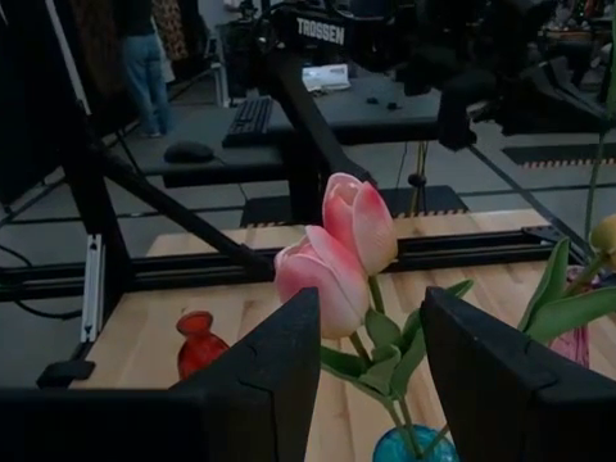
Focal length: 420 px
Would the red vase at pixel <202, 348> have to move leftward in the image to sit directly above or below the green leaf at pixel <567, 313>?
no
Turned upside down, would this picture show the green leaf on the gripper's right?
no
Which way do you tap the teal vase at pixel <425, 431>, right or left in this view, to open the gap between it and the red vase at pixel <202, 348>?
right
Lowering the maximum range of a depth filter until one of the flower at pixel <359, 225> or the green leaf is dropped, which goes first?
the green leaf
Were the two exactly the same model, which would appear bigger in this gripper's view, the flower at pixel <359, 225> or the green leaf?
the flower
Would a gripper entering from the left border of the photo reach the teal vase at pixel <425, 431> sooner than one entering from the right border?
no
